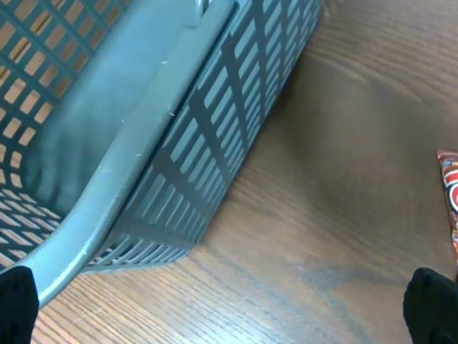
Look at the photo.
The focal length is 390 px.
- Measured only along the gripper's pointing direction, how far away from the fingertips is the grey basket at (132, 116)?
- 2.6 inches
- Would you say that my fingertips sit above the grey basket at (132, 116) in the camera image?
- no
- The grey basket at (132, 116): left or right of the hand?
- left
